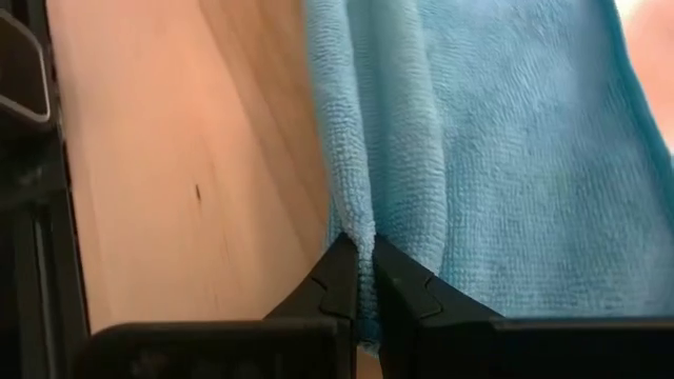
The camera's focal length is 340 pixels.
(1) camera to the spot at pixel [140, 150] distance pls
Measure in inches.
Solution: That's 4.8 in.
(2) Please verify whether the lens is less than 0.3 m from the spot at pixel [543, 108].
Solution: yes
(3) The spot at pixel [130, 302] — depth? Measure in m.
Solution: It's about 0.105 m away.
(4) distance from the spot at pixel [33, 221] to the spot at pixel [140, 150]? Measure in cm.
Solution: They're about 4.2 cm apart.
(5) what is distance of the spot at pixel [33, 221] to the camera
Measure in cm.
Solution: Close to 11.6 cm.
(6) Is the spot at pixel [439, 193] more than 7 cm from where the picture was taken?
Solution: yes
